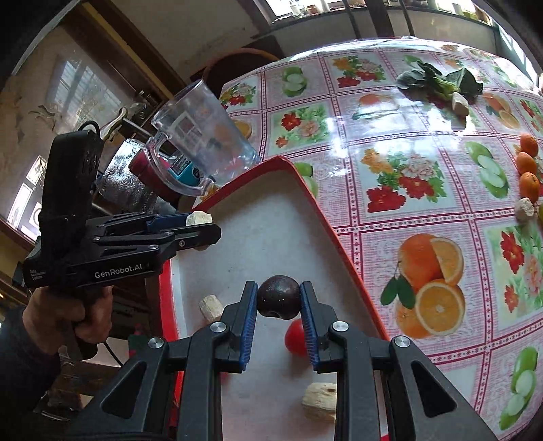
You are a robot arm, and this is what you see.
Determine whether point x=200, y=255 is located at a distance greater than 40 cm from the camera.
no
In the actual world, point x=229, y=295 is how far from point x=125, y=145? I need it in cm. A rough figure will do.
roughly 67 cm
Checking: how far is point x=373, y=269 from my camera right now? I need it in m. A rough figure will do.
roughly 0.17 m
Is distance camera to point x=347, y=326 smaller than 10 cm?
yes
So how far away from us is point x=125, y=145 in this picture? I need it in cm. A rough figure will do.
roughly 53 cm
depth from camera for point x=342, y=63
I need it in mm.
roughly 282 mm
